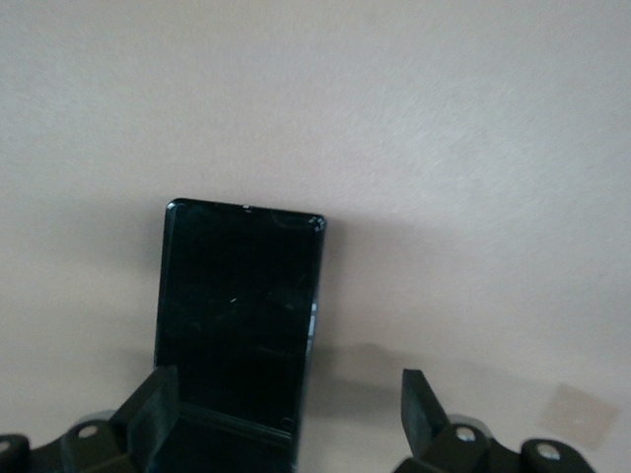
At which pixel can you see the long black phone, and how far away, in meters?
[239,326], 0.163 meters

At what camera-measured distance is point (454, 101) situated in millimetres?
166

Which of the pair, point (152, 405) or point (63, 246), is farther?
point (63, 246)

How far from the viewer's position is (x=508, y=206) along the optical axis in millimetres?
168

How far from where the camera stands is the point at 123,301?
0.611ft

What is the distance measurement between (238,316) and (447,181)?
0.357 feet

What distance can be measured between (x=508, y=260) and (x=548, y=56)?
0.292 feet

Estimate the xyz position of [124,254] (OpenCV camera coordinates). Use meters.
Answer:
(-0.094, 0.008, 0.184)

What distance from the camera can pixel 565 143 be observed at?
164 mm

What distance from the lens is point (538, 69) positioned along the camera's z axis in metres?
0.162

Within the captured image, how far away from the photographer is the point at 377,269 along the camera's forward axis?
17.5 cm

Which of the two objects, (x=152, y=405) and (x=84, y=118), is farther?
(x=84, y=118)

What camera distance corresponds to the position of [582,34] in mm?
159

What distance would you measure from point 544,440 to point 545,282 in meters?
0.090

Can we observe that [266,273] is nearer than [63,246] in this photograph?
Yes

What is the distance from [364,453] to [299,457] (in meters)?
0.032

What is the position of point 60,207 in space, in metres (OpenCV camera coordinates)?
(-0.125, -0.015, 0.184)

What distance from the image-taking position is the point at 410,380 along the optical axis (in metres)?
0.135
